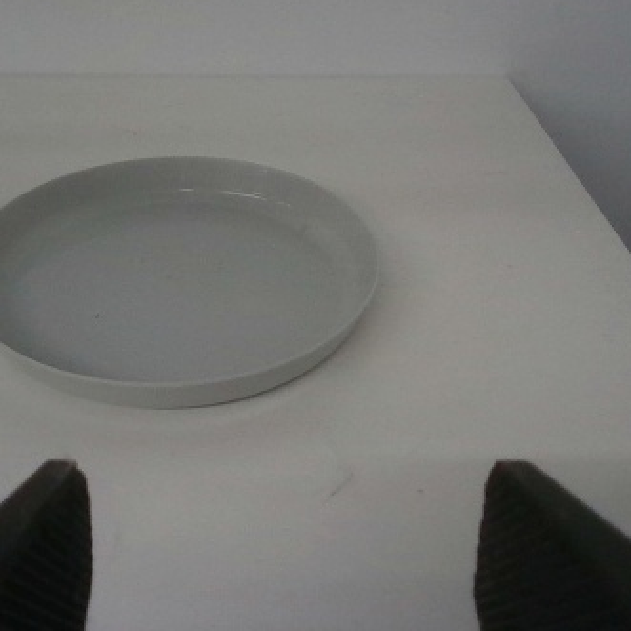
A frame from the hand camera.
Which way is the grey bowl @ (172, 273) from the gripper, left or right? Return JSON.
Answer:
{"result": "left"}
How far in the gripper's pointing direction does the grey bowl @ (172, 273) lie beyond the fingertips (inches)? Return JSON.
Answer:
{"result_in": 11.3}
